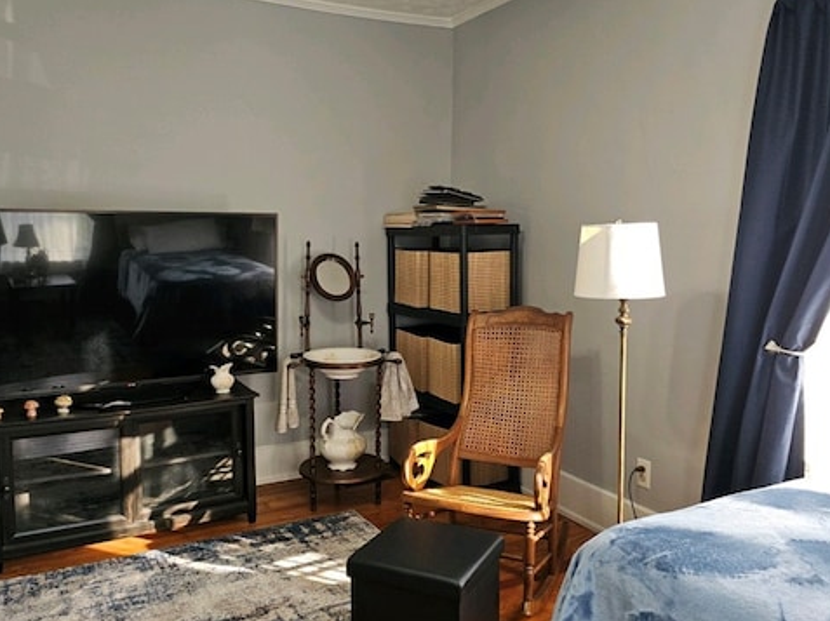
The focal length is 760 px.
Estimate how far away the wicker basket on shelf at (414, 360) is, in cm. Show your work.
Endpoints: (416, 335), (417, 390)
Actual size ≈ 30.2 cm
Size in the image = √((417 - 416)² + (390 - 335)²) = 55 px
Depth = focal length · actual size / size in the image = 760 · 30.2 / 55 = 417.3 cm
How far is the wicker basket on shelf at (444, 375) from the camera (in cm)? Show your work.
Endpoints: (445, 341), (445, 400)
Actual size ≈ 30.4 cm
Size in the image = 400 - 341 = 59 px
Depth = focal length · actual size / size in the image = 760 · 30.4 / 59 = 391.6 cm
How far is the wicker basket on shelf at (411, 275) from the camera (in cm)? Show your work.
Endpoints: (412, 250), (411, 307)
Actual size ≈ 30.9 cm
Size in the image = √((412 - 411)² + (307 - 250)²) = 57 px
Depth = focal length · actual size / size in the image = 760 · 30.9 / 57 = 412.0 cm
